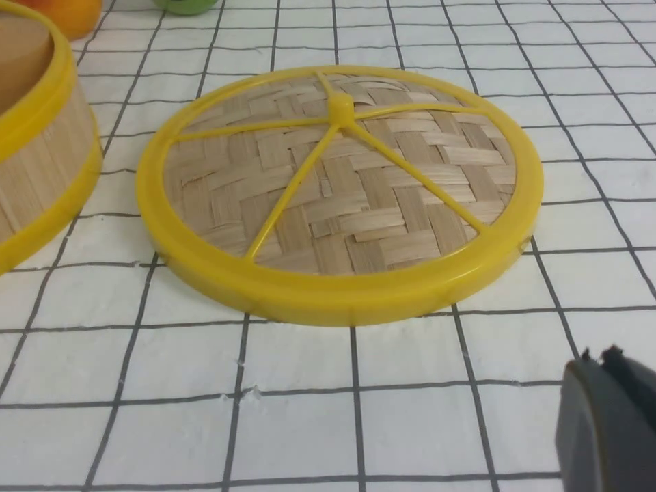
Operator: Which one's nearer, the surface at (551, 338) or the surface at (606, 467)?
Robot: The surface at (606, 467)
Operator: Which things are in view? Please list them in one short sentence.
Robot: In view are a round woven lid with a yellow rim, part of a matching basket, portions of orange and green objects, a white cloth with a dark grid, and part of a dark gripper.
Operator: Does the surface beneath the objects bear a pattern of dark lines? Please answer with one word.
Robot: Yes
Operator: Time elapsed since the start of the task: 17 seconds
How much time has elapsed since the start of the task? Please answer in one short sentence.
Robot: The elapsed time is 17 seconds.
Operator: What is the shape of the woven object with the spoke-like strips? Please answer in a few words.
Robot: Round and disc-like.
